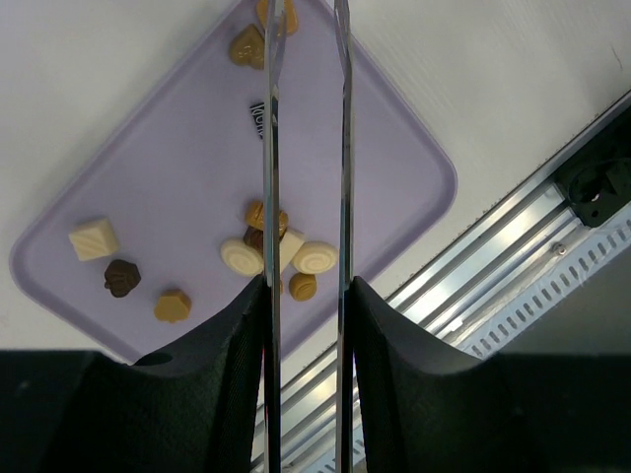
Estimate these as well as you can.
Prompt: Let me know the depth of the point at (615, 279). Give it in inches.
Response: 15.0 inches.

Prompt: In three-dimensional space, how far apart are the point at (502, 46) and the lilac tray at (394, 148) in inches?
Response: 4.4 inches.

Prompt: What's the distance from my viewpoint to the point at (376, 427) in inches?
Response: 3.6 inches.

Prompt: Depth-wise, which is further back, the lilac tray at (394, 148) or the point at (494, 352)?
Response: The point at (494, 352).

Prompt: Is the point at (589, 330) nearer to the point the photo was taken from than the point at (502, 46)? Write 1 for yes and 0 for no.
Response: 0

